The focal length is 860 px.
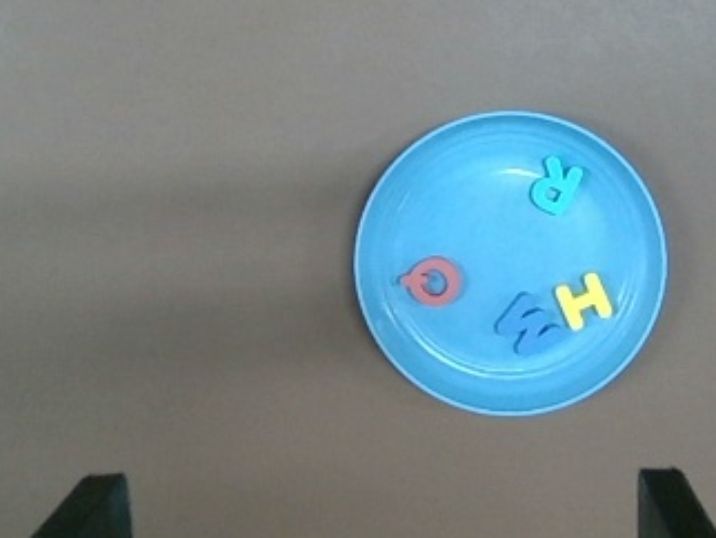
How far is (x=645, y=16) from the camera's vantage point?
1.701 feet

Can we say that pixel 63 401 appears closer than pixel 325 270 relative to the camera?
No

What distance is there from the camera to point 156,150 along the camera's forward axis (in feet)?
1.903

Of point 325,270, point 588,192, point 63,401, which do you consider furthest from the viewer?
point 63,401

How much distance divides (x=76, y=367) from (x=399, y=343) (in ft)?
0.739

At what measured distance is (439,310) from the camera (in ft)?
1.881

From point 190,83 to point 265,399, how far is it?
21.9 centimetres

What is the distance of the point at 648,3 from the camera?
1.694 ft

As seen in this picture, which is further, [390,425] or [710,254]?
[390,425]

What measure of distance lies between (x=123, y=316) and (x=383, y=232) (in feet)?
0.621

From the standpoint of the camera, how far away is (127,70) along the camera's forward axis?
22.47 inches

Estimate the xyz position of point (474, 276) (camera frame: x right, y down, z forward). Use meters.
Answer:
(0.077, 0.004, 0.566)

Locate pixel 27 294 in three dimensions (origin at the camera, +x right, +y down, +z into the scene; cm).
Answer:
(-22.3, 1.5, 61.4)

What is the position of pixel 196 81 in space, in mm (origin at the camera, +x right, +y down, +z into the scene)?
(-105, -124, 566)

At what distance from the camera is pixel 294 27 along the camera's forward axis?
550 millimetres

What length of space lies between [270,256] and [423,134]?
131mm

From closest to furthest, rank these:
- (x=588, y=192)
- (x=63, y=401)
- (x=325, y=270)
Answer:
(x=588, y=192) < (x=325, y=270) < (x=63, y=401)

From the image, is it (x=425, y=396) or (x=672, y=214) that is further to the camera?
(x=425, y=396)

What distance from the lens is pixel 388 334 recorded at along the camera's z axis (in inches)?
22.26

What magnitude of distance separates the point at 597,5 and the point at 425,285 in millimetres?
212

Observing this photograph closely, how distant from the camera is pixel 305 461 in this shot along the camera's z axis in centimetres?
61.5

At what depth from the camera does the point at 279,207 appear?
578mm

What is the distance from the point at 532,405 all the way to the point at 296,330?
164 mm
